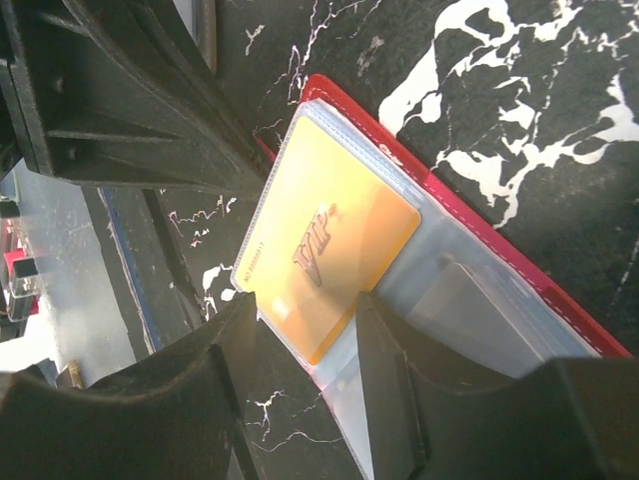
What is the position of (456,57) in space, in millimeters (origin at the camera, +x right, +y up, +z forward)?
(37, 49, 117)

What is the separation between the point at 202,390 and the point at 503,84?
100 millimetres

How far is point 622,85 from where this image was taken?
0.302 feet

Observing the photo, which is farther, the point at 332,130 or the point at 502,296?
the point at 332,130

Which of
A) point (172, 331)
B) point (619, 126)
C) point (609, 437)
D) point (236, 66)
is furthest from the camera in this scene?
point (172, 331)

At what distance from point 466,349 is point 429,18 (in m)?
0.094

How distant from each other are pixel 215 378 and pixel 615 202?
0.310 feet

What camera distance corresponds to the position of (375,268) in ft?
0.472

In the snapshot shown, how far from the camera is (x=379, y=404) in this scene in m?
0.101

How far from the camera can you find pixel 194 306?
0.276 m

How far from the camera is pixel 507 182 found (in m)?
0.113

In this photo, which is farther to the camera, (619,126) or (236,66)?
(236,66)

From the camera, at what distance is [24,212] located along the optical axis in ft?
2.231

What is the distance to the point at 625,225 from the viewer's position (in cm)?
9.6

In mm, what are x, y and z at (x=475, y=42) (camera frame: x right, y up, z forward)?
(41, 51, 113)

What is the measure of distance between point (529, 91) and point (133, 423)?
4.26 inches

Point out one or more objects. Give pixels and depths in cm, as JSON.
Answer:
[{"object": "greyish card", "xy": [476, 310], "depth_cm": 12.2}, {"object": "orange credit card", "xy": [331, 245], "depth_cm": 15.4}]

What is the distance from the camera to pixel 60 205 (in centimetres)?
48.3
